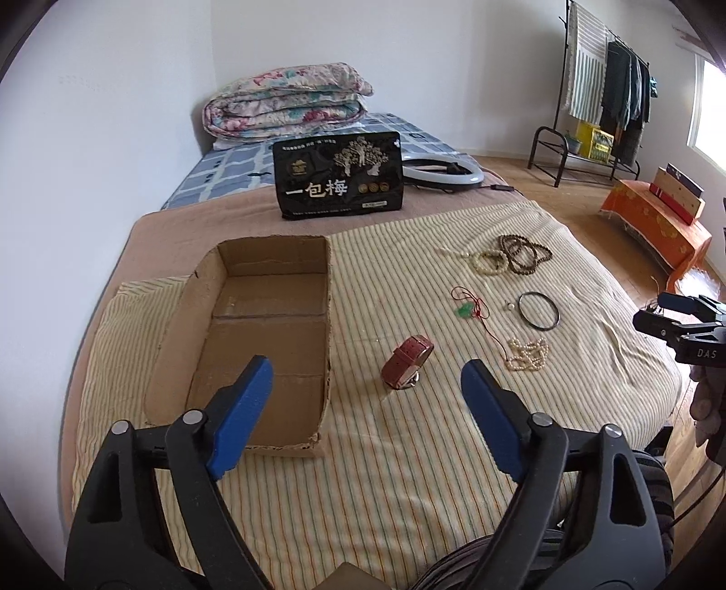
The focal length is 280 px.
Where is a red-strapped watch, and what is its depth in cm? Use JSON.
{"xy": [407, 361], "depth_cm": 23.7}
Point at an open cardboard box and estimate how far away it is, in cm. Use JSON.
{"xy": [254, 344], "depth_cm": 30.0}
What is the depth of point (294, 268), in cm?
37.8
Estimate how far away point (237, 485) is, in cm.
18.9
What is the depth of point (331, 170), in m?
0.473
